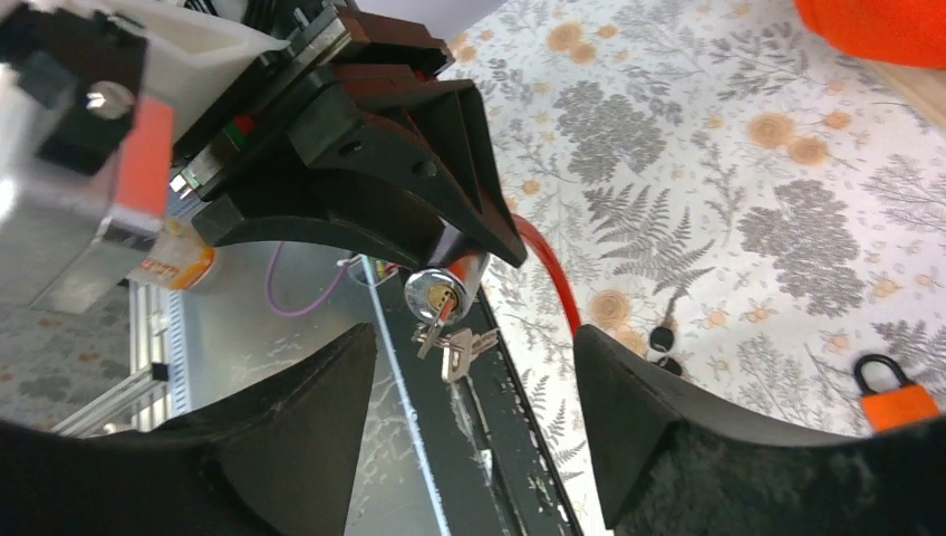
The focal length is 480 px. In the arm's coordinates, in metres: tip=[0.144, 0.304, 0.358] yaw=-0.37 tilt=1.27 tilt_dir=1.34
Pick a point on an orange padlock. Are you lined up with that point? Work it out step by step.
Orange padlock: pixel (901, 407)
Going straight down, the gripper lands at: (636, 415)
Error right in the picture ≈ 0.193 m
Error up in the picture ≈ -0.002 m
Picture right, in the arm's axes = (cos(yaw), sin(yaw)) = (cos(-0.37), sin(-0.37)) = (0.932, -0.362)
Picture up, in the arm's axes = (-sin(yaw), cos(yaw)) = (0.362, 0.932)
Move = error right × picture right + error up × picture up = 0.193 × (0.932, -0.362) + (-0.002) × (0.362, 0.932) = (0.179, -0.072) m
Target = tip + move = (0.144, 0.304) + (0.179, -0.072) = (0.323, 0.232) m
Length of the move = √(0.179² + (-0.072)²) = 0.193 m
Lined up (within 0.02 m)? 0.193 ≥ 0.02, so no
